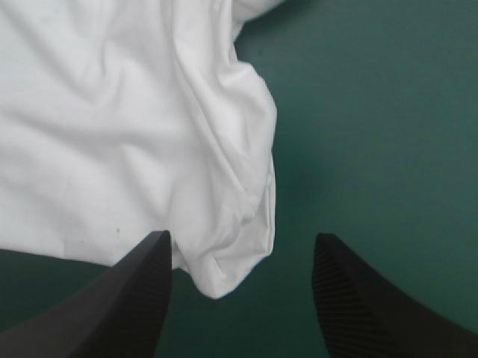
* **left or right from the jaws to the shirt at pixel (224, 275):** left
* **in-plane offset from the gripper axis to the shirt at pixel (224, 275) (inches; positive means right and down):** (-0.4, 3.3)
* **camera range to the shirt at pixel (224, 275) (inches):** 9.7
